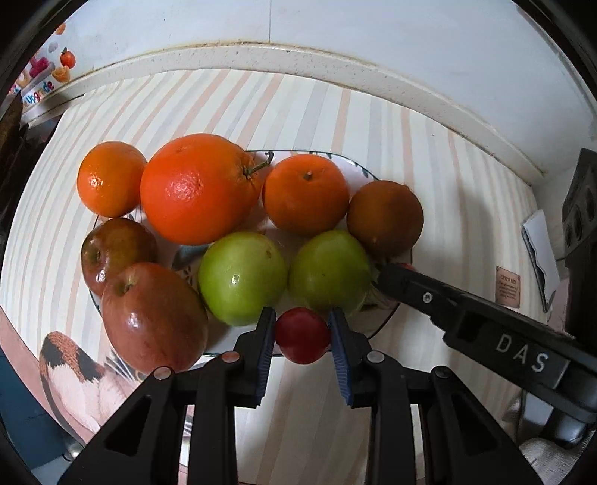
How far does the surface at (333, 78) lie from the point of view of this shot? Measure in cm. 24.3cm
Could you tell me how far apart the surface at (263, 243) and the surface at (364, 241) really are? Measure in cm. 6.4cm
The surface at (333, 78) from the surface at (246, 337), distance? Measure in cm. 32.0cm
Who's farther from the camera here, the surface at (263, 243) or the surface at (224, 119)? The surface at (224, 119)
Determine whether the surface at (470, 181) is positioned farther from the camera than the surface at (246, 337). Yep
